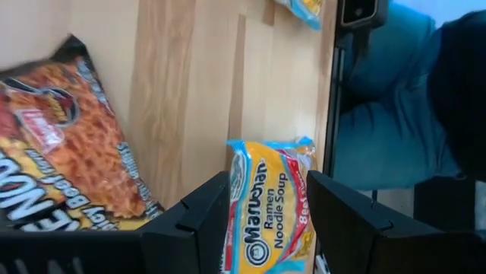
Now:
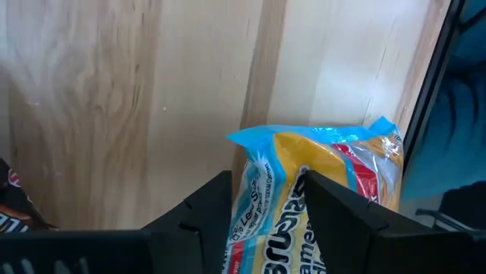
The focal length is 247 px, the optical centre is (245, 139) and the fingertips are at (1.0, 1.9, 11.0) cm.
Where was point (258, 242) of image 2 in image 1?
[241, 203]
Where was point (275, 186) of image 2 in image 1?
[247, 166]
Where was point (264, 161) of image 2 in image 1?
[241, 153]
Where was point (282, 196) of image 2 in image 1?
[252, 172]
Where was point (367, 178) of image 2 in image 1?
[293, 164]
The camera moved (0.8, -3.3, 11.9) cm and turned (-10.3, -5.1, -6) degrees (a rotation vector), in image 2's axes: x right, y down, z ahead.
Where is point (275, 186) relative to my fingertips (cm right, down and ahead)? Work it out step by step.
Match in image 1: (247, 166)
Lens distortion: small
Without the rotation = (247, 166) rotated by (10.3, 5.1, 6) degrees = (269, 123)
Parallax in y = 123 - 186 = -63 px
Pixels from centre = 123 - 139 = -16 px
Depth = (focal length · move down - pixels from centre · move ahead) / parallax = (247 · (-3.3) - (-16) · 11.9) / (-63) = (-815.1 - (-190.4)) / (-63) = -624.7 / (-63) = 9.9 cm
Right of the camera = (x - centre x) · depth / focal length = (275 - 245) · 9.9 / 247 = 1.2 cm
Down from the camera = (y - centre y) · depth / focal length = (186 - 139) · 9.9 / 247 = 1.9 cm
From the fingertips = (right, down, depth) - fingertips = (1.2, 1.9, 9.9) - (1.0, 1.9, 11.0) = (0.2, 0.0, -1.1) cm
Between the fingers? yes
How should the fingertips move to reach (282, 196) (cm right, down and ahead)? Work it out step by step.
Match in image 1: (252, 172)
Lens distortion: small
Without the rotation = (252, 172) rotated by (10.3, 5.1, 6) degrees = (273, 129)
Parallax in y = 129 - 196 = -67 px
Pixels from centre = 129 - 139 = -10 px
Depth = (focal length · move down - pixels from centre · move ahead) / parallax = (247 · (-3.3) - (-10) · 11.9) / (-67) = (-815.1 - (-119)) / (-67) = -696.1 / (-67) = 10.4 cm
Right of the camera = (x - centre x) · depth / focal length = (282 - 245) · 10.4 / 247 = 1.6 cm
Down from the camera = (y - centre y) · depth / focal length = (196 - 139) · 10.4 / 247 = 2.4 cm
From the fingertips = (right, down, depth) - fingertips = (1.6, 2.4, 10.4) - (1.0, 1.9, 11.0) = (0.6, 0.5, -0.6) cm
Between the fingers? yes
